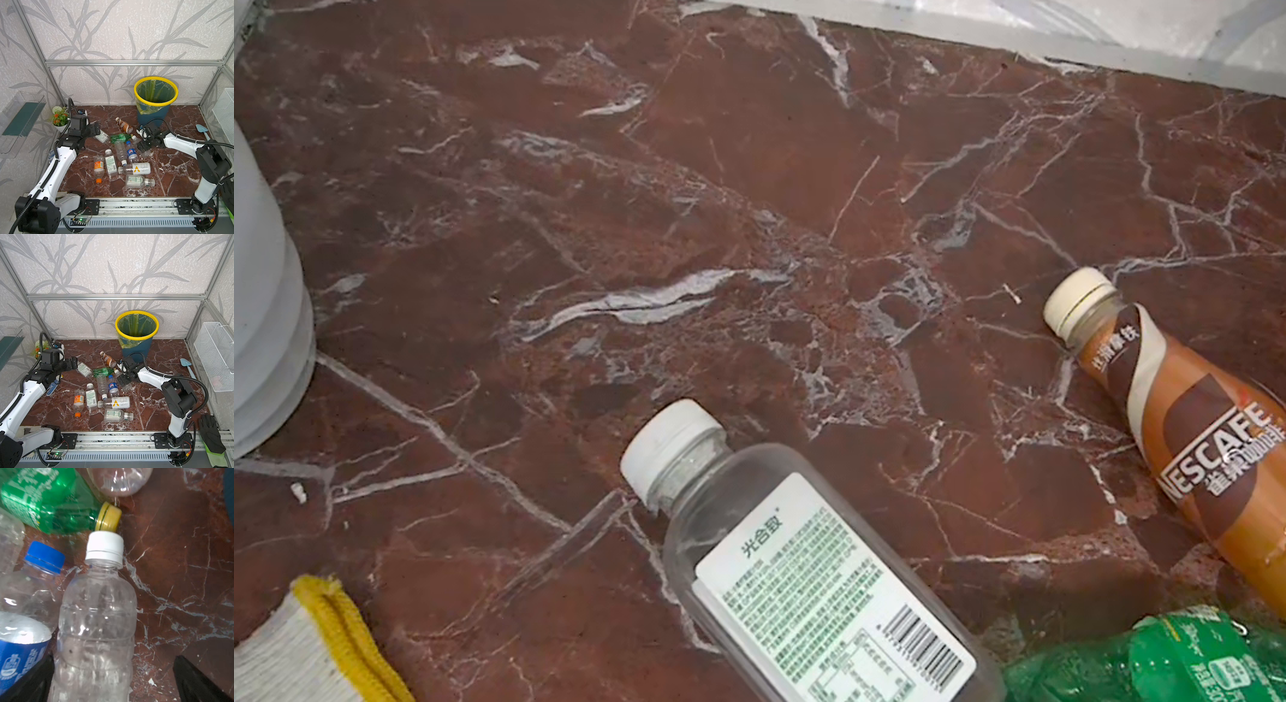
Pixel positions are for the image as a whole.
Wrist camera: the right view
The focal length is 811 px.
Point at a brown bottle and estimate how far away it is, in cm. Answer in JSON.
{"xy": [1233, 471], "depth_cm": 32.1}
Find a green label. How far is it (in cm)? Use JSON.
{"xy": [809, 622], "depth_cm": 28.7}
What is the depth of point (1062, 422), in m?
0.378
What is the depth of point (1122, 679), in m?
0.296
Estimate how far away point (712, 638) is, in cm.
30.0
